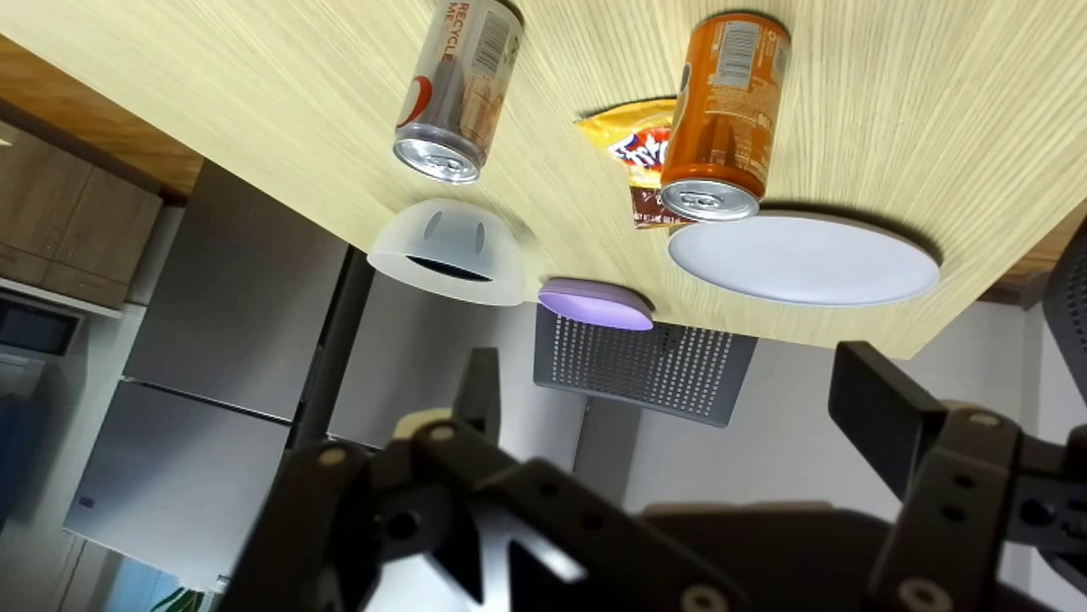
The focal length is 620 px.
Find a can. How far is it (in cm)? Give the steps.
Location: (459, 86)
Endpoints: (414, 74), (503, 100)
Apparent span = √((503 - 414)² + (100 - 74)²) = 93 px
Actual span ≈ 5.1 cm
Depth = focal length × actual span / apparent span = 620 × 5.1 / 93 = 34.0 cm
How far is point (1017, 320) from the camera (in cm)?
215.6
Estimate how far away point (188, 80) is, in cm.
57.3
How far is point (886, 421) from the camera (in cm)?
13.5
